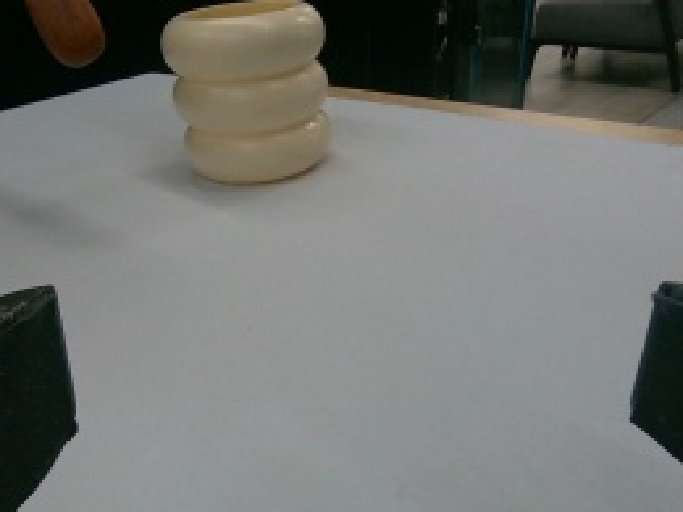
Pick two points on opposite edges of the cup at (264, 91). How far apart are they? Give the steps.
Actual size ≈ 9.7 cm
Opposite edges: (174, 96), (326, 88)
Size in the image = √((326 − 174)² + (96 − 88)²) = 152 px
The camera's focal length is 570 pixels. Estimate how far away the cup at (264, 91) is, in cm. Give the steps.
Distance from the camera = focal length × actual size ÷ size in the image = 570 × 9.7 ÷ 152 = 36.4 cm
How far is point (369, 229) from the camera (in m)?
0.308
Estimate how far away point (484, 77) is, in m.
1.704
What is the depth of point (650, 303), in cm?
22.9
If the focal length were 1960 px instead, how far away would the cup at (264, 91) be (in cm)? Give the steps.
Distance from the camera = focal length × actual size ÷ size in the image = 1960 × 9.7 ÷ 152 = 125.1 cm
